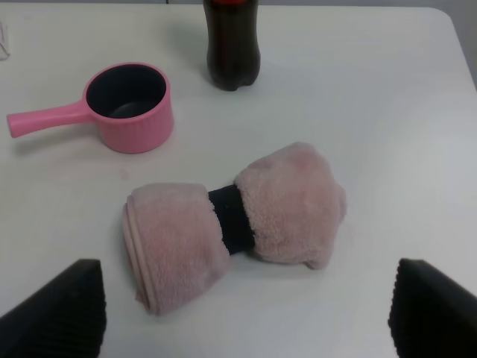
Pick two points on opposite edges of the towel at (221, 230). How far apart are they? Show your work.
Actual size ≈ 18.5 cm
Opposite edges: (129, 257), (345, 196)
Size in pixels = sqrt((345 - 129)^2 + (257 - 196)^2) = 224 px
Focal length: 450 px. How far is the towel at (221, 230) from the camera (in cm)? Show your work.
Distance = focal length * actual size / size in pixels = 450 * 18.5 / 224 = 37.2 cm
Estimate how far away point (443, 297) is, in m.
0.092
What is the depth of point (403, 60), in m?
0.592
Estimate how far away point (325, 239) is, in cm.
37.4
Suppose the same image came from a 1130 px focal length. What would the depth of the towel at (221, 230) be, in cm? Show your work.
Distance = focal length * actual size / size in pixels = 1130 * 18.5 / 224 = 93.3 cm
